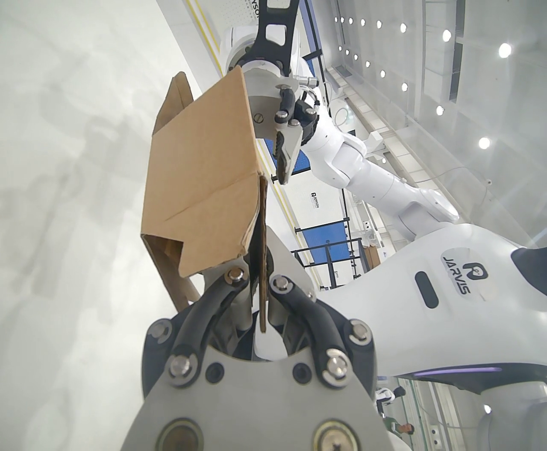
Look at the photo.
Looking at this photo, what's the depth of the spot at <430, 238> in mm? Digits only. Answer: 405
Tell me how far into the scene the spot at <460, 309> sits, measured from the camera. Answer in mm. Digits only. Answer: 299
The spot at <376, 104> — depth in mm? Digits only. Answer: 5517
Can you tell how far the spot at <407, 150> is from the camera in mm? Digits only. Answer: 5021
Give the range difference of the spot at <412, 73> relative to the spot at <57, 181>. Answer in mm. Digits only. Answer: 3994
I'd like the distance from the camera to the spot at <236, 300>. Answer in mm. Digits only. Answer: 85
Distance between the spot at <412, 73> and the spot at <407, 150> please
Answer in mm. Digits only. Answer: 1708
